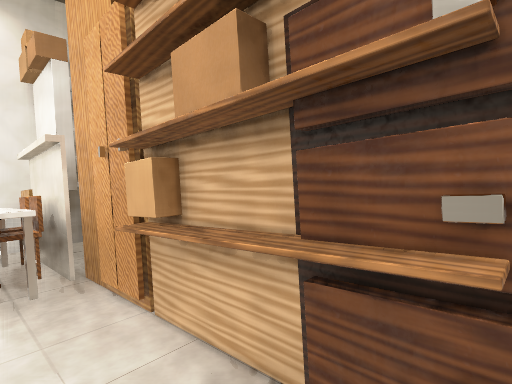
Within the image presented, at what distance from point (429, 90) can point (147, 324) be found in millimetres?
1899

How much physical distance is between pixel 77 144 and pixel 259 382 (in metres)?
2.74

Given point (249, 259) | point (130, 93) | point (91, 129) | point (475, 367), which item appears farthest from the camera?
point (91, 129)

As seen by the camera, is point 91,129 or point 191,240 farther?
point 91,129

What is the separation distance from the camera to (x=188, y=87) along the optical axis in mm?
1284

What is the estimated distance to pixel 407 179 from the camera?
0.78 metres

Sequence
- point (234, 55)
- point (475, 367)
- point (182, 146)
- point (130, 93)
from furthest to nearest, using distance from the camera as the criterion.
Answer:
point (130, 93), point (182, 146), point (234, 55), point (475, 367)

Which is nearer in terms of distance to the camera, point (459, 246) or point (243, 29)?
point (459, 246)

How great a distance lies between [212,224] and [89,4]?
7.555 feet

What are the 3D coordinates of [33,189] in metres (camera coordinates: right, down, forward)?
(-2.915, -0.033, 3.919)

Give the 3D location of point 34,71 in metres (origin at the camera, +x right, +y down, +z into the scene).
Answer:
(-3.116, -1.695, 4.208)

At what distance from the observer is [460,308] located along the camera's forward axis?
74.8cm

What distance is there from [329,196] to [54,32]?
6.24 m

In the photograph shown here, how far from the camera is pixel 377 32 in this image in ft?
2.65

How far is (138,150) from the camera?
2.01 m

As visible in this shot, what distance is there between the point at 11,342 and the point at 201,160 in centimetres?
154.6

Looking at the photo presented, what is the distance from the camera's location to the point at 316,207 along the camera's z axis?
0.98 m

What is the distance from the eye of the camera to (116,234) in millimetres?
2207

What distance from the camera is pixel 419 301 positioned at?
0.81 meters

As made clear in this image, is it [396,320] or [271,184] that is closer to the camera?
[396,320]

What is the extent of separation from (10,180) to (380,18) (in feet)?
18.66

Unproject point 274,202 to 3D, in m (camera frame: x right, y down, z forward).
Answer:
(0.074, 0.042, 1.194)

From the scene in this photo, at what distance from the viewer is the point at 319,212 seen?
3.179 feet
